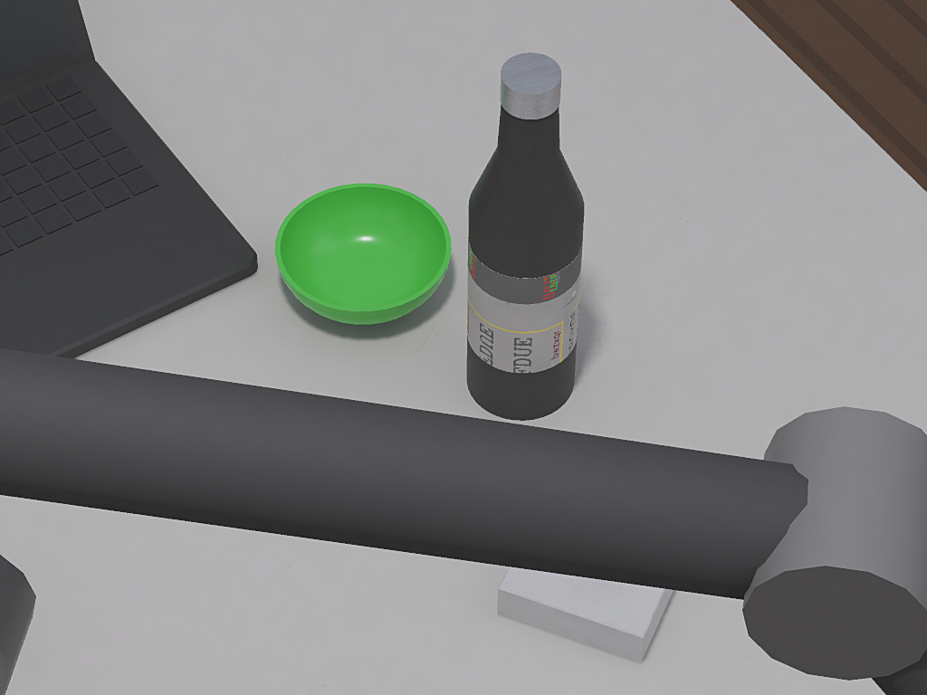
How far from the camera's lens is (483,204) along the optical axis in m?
1.363

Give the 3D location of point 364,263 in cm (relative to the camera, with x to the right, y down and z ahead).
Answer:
(-5.7, -4.8, 153.6)

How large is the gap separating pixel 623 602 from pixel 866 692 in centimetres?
13.1

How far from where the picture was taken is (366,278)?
1.529 metres

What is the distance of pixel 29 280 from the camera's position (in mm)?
1515

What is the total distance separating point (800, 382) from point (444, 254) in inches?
8.37

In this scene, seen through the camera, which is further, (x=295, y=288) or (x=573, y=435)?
(x=295, y=288)

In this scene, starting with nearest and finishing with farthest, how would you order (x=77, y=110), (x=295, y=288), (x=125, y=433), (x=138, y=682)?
(x=125, y=433), (x=138, y=682), (x=295, y=288), (x=77, y=110)

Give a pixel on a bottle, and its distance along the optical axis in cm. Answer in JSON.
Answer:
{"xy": [524, 253], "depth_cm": 136.5}

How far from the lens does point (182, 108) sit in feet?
5.335

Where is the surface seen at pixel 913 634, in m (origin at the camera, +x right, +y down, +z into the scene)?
(0.173, 0.110, 1.025)

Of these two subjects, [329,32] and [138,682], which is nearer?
[138,682]

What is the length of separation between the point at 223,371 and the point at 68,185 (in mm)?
164

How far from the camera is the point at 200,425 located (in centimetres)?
100.4

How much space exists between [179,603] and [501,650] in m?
0.169

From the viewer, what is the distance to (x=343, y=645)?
1366 millimetres

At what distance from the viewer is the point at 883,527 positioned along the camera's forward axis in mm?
1017

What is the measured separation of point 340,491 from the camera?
100.8 centimetres
